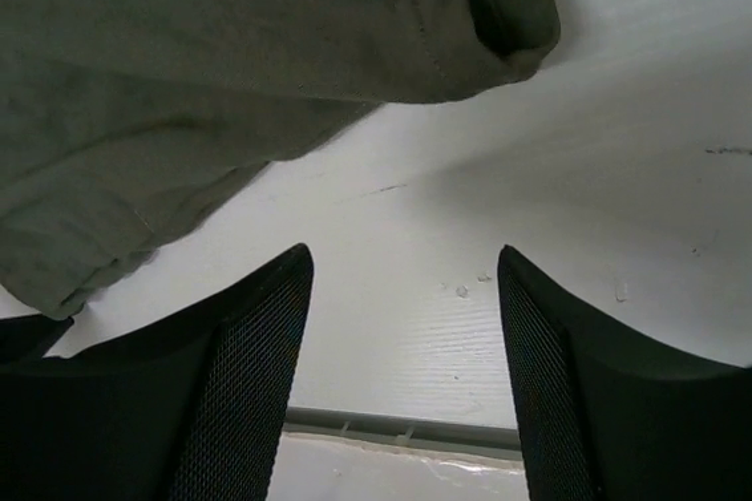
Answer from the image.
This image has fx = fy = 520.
Operator: does the gripper need to shift right to line up with the fabric located at (202, 20)
True or false?
Robot: False
Operator: How much more forward travel do the fingers need to be level with the fabric located at (202, 20)? Answer in inches.
Robot: 2.4 inches or so.
